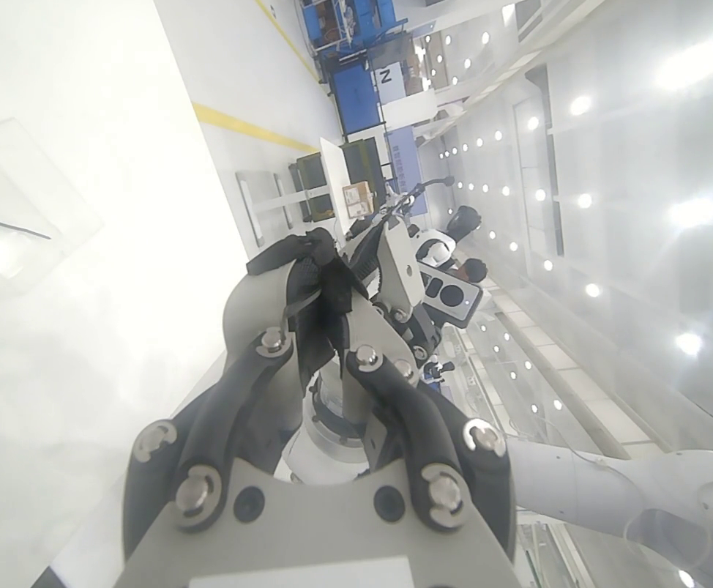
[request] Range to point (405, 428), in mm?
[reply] Roughly 76 mm.
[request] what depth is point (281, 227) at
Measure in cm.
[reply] Roughly 250.9 cm.
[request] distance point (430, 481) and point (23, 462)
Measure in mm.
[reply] Roughly 302 mm.
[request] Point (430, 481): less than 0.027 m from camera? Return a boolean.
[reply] False
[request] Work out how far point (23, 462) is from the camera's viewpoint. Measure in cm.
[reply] Roughly 21.7 cm.
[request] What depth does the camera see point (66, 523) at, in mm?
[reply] Roughly 239 mm.
